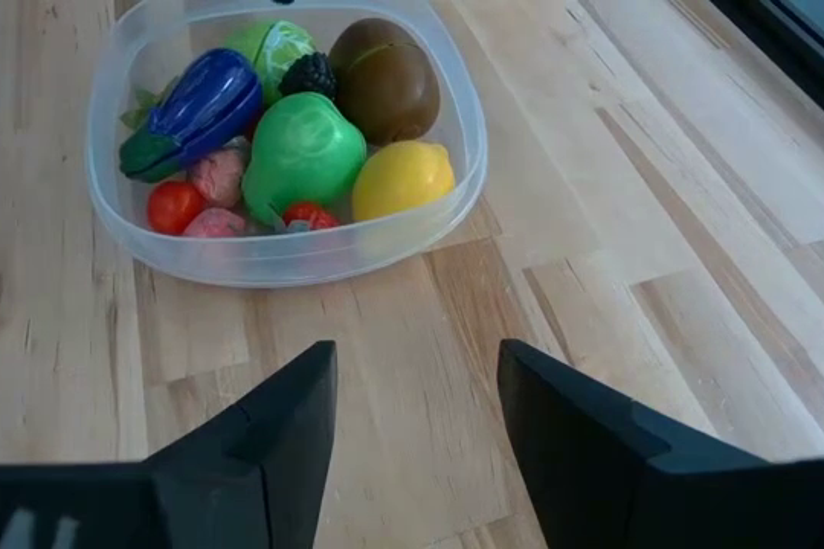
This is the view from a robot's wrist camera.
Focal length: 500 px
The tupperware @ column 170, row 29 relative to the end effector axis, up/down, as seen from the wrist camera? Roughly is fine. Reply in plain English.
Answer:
About 86 millimeters up.
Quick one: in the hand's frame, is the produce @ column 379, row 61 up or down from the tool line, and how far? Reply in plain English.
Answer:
The gripper should go 69 millimeters up.
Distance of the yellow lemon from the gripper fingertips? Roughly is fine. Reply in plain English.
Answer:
114 millimeters away.
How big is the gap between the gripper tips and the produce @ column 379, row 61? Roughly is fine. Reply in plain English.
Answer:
About 167 millimeters.
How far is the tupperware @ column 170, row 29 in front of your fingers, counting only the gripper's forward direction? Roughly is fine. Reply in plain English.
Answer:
The tupperware @ column 170, row 29 is 184 millimeters ahead.
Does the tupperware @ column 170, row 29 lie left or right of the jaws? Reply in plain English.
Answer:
Left, no doubt.
